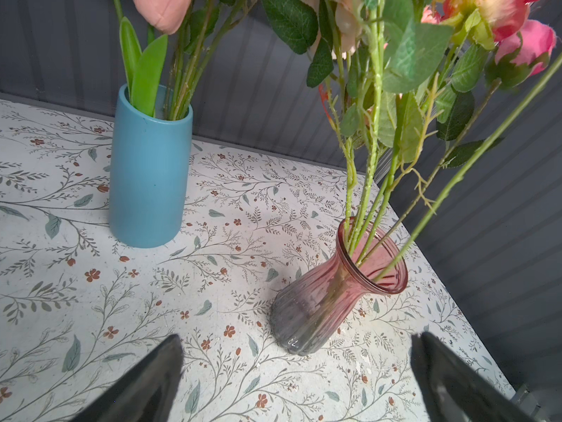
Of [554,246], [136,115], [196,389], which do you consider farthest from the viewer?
[554,246]

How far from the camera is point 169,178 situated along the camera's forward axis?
1.000ft

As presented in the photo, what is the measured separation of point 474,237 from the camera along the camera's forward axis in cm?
65.9

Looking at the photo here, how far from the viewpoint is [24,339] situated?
0.28 metres

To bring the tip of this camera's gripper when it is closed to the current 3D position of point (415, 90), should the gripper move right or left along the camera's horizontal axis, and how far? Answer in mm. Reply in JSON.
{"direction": "right", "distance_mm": 90}

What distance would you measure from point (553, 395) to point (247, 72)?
1.01m

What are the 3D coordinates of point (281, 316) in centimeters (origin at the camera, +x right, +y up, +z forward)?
(0.2, -14.8, 35.6)

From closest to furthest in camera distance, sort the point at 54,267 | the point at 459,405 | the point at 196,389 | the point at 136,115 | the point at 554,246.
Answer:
the point at 459,405 < the point at 136,115 < the point at 196,389 < the point at 54,267 < the point at 554,246

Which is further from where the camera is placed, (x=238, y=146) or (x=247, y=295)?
(x=238, y=146)

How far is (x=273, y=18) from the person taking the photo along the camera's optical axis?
18.2 cm

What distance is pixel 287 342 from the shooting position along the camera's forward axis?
0.35m

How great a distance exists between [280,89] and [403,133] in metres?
0.51

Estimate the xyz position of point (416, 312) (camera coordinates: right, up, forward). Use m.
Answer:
(0.334, -0.233, 0.554)

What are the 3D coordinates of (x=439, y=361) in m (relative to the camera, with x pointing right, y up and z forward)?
(0.052, -0.046, 0.073)

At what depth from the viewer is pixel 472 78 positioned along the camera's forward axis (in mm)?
221

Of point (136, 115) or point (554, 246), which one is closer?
point (136, 115)

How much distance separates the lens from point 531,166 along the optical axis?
55.7cm

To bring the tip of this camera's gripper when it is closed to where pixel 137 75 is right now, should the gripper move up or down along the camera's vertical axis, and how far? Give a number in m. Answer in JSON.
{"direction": "up", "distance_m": 0.167}

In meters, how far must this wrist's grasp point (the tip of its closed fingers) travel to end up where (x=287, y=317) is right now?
0.27

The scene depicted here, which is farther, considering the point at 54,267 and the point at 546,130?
the point at 546,130

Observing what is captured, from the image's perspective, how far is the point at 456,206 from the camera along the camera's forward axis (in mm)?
707

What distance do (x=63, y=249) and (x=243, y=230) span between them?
0.865 ft

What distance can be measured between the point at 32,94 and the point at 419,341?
72.2cm

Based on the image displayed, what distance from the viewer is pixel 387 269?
10.92 inches

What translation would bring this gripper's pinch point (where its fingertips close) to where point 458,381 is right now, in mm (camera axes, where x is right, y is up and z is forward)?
(45, 5, -29)

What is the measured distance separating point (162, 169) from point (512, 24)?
1.225 feet
